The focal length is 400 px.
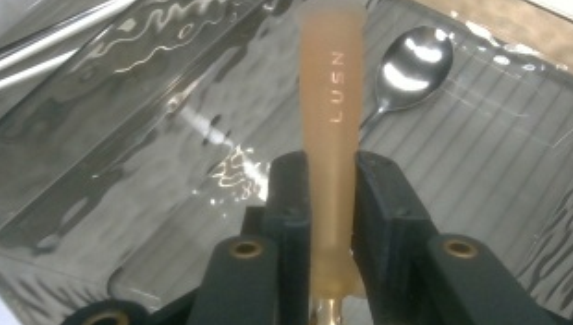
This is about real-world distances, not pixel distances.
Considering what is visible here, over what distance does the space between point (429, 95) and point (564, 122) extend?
0.074 meters

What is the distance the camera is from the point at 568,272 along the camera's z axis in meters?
0.131

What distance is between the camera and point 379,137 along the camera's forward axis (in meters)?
0.219

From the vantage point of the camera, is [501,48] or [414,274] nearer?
[414,274]

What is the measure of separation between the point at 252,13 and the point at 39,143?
0.106 meters

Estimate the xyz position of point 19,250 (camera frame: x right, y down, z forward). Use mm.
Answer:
(-91, 30, 139)

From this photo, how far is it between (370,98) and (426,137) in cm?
3.8

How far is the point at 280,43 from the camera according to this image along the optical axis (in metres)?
0.197

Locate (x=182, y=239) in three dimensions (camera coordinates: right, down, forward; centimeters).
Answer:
(-5.3, 3.9, 20.5)

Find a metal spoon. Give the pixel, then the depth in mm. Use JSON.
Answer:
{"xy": [411, 65], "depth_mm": 212}

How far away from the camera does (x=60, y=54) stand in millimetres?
267

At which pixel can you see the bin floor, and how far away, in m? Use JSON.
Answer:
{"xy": [494, 148], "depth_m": 0.211}

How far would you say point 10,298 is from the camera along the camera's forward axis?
0.408ft

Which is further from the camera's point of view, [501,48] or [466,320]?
[501,48]

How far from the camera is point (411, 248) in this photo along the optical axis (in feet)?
0.235

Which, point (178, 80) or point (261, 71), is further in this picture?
point (261, 71)

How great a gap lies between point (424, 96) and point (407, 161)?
0.123 feet

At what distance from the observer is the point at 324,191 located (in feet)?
0.280

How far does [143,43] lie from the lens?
188 millimetres
